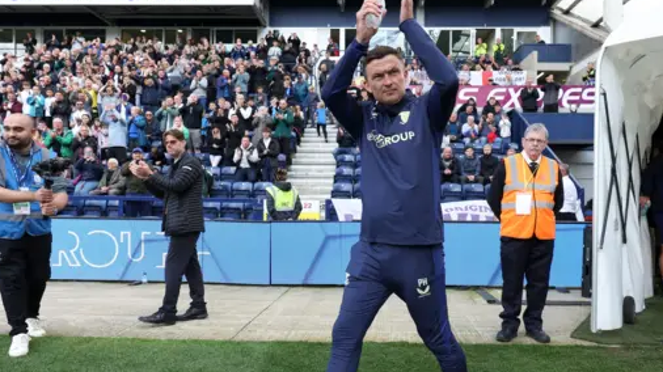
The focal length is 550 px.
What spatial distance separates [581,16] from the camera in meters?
21.7

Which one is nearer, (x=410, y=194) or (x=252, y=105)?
(x=410, y=194)

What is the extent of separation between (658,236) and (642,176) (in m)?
0.87

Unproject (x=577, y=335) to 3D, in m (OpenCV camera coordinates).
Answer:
(2.27, 1.38, 5.00)

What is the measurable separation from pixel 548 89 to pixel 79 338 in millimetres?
12908

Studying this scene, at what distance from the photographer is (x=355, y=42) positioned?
9.08 ft

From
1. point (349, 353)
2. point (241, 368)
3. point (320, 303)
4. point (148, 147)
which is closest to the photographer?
point (349, 353)

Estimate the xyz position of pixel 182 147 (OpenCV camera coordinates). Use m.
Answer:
(-1.53, -0.40, 5.79)

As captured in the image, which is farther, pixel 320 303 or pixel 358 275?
pixel 320 303

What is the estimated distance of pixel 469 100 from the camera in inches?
566

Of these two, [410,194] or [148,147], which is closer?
[410,194]

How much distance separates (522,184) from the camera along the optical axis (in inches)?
198

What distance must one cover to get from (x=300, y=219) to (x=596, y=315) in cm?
486

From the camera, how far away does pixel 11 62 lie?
19825 millimetres

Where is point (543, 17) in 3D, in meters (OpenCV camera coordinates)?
(9.17, -7.29, 23.76)

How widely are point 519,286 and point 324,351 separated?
1894 millimetres

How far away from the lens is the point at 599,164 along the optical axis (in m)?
5.14

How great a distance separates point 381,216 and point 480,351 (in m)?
2.31

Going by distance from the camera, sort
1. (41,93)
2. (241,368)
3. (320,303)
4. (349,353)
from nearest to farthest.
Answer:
1. (349,353)
2. (241,368)
3. (320,303)
4. (41,93)

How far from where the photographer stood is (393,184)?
2.77m

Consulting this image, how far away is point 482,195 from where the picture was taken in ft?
35.6

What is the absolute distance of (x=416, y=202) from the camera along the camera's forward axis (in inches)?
108

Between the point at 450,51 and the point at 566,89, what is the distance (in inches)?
405
